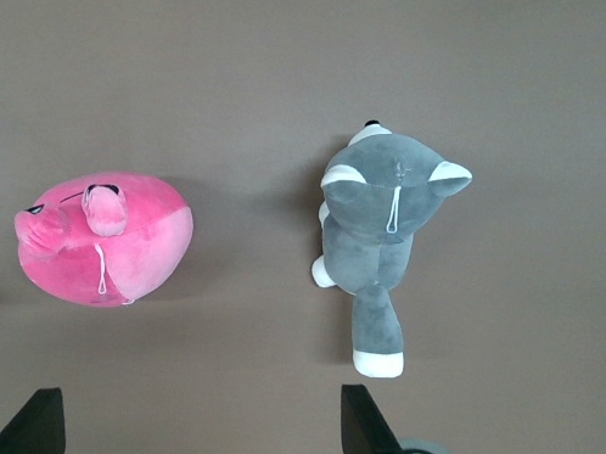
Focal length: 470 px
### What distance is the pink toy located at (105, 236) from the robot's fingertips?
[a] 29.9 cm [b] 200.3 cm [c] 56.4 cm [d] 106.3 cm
a

